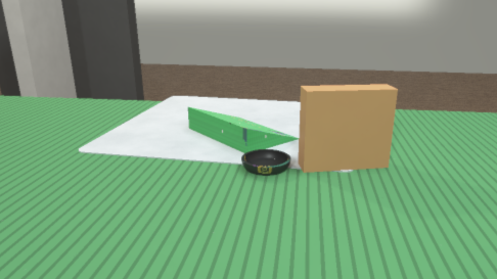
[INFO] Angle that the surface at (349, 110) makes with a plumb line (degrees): 0
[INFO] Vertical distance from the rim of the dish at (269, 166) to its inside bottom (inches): 0.4
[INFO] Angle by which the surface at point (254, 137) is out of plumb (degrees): 0
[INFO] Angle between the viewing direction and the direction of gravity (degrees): 71
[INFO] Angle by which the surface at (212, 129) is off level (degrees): 90
